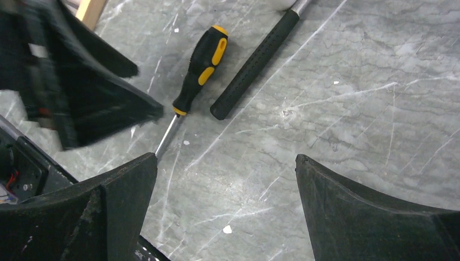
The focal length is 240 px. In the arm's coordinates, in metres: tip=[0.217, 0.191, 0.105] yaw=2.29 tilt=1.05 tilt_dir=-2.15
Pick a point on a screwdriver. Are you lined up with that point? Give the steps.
Screwdriver: at (211, 45)
Going straight down, the gripper lands at: (269, 158)
Gap right in the picture ≈ -0.049 m
Gap up in the picture ≈ 0.113 m
Picture right, in the arm's axes = (cos(yaw), sin(yaw)) = (cos(2.29), sin(2.29)) = (-0.659, 0.752)
Picture up, in the arm's axes = (-sin(yaw), cos(yaw)) = (-0.752, -0.659)
Move = gap right × picture right + gap up × picture up = -0.049 × (-0.659, 0.752) + 0.113 × (-0.752, -0.659) = (-0.053, -0.111) m
Target = tip + move = (0.217, 0.191) + (-0.053, -0.111) = (0.164, 0.080) m
Distance to move = √((-0.053)² + (-0.111)²) = 0.123 m
Lined up (within 0.02 m)? 0.123 ≥ 0.02, so no
